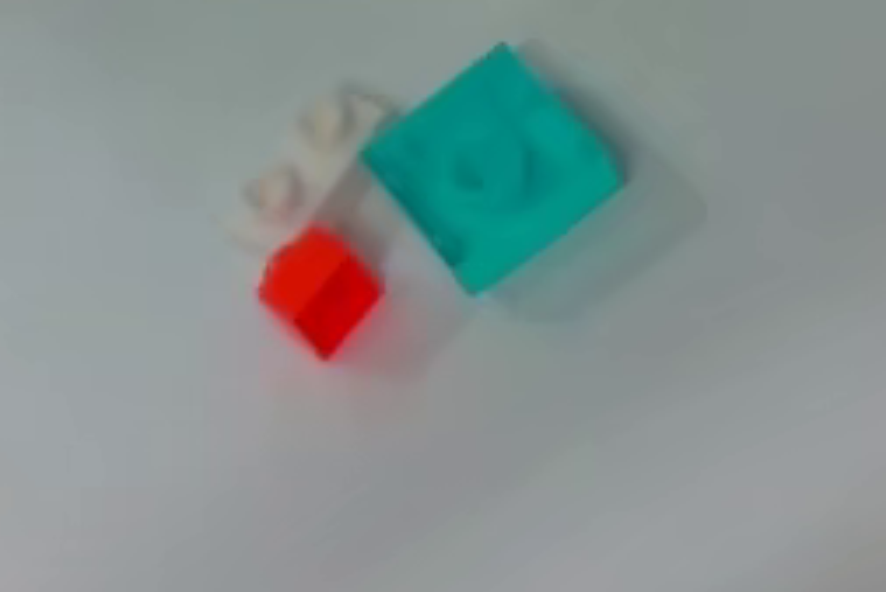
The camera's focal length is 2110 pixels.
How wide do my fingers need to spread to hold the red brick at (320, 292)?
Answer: 1.9 centimetres
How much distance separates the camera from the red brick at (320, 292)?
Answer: 34.0 centimetres
